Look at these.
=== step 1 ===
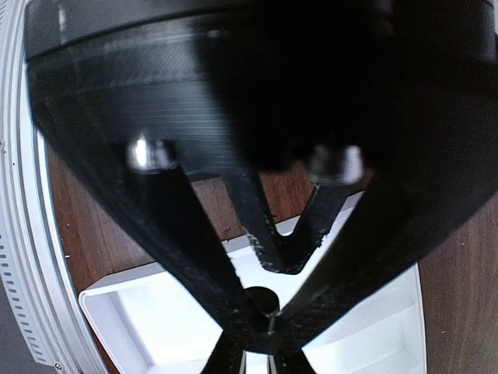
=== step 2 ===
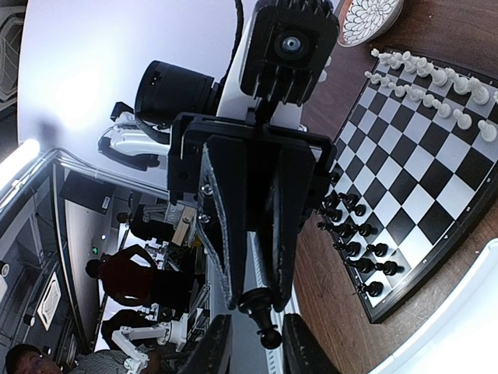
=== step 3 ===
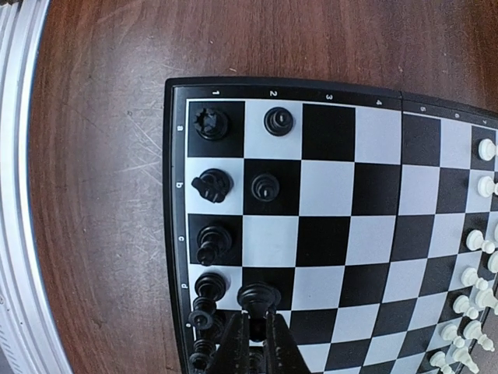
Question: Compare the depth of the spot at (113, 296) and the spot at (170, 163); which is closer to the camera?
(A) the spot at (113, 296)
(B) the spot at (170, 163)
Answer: B

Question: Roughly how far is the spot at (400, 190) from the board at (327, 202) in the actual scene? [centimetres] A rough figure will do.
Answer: 5 centimeters.

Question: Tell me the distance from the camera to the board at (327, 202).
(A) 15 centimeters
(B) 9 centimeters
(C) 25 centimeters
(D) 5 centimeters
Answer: A

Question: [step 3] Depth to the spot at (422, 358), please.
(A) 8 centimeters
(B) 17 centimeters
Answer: B

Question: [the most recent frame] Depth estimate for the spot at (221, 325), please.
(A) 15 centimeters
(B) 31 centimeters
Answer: A

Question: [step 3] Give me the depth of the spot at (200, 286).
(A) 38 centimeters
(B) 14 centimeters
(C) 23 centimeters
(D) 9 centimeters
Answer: B

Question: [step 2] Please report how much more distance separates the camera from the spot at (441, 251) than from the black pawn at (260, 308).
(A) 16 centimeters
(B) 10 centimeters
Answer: B

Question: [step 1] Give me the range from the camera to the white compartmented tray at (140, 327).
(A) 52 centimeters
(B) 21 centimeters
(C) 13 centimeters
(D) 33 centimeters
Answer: B

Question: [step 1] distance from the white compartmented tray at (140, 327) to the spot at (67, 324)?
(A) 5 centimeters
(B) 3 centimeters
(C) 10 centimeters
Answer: C

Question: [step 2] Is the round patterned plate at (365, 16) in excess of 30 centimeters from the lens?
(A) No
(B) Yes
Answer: B

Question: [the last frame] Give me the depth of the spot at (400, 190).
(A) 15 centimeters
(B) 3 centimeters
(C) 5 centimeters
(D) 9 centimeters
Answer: A

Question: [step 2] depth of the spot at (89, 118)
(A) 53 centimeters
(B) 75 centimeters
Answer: B

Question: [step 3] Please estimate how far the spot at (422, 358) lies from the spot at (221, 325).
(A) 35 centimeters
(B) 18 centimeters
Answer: B

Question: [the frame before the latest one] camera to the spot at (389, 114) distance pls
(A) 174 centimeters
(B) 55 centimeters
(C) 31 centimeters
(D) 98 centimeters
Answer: C

